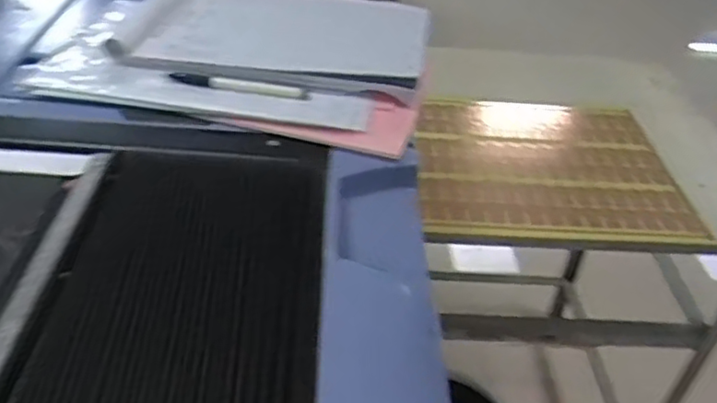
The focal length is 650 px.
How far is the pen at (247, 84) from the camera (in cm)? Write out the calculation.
Edges: (169, 76), (308, 95)
Physical size parallel to the image plane ≈ 13.0 cm
Size in the image = √((308 − 169)² + (95 − 76)²) = 140 px
Distance from the camera = focal length × physical size ÷ size in the image = 650 × 13.0 ÷ 140 = 60.4 cm
